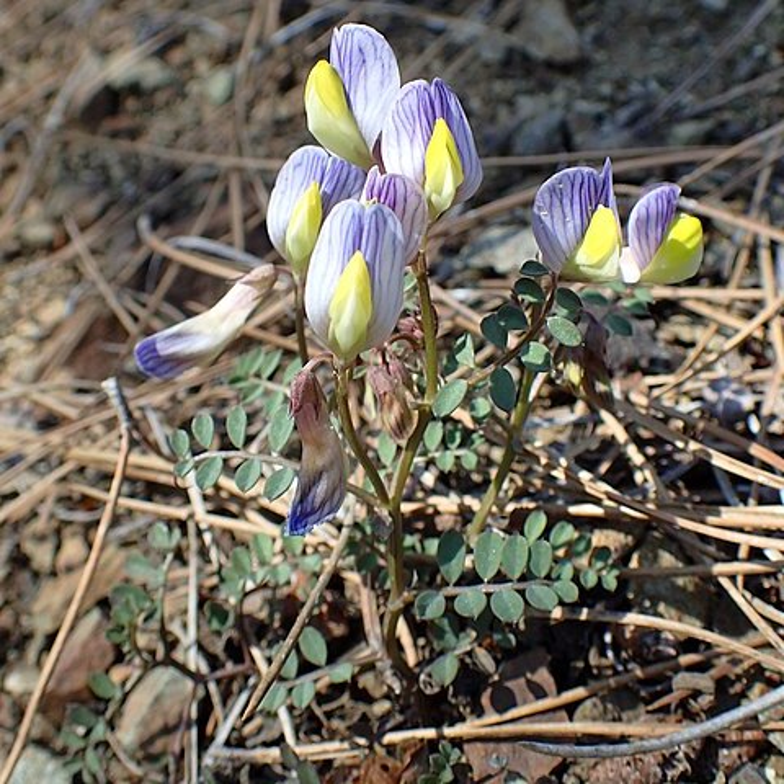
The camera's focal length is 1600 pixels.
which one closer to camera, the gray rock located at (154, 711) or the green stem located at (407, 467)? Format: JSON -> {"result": "green stem"}
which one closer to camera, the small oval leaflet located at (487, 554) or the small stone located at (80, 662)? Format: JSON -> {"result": "small oval leaflet"}
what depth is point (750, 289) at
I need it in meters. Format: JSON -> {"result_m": 0.319}
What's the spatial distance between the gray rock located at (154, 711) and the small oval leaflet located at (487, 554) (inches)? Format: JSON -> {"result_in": 3.1}
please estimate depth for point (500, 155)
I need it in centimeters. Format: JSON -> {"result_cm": 37.3}
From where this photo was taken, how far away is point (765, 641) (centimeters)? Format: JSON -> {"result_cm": 26.4}
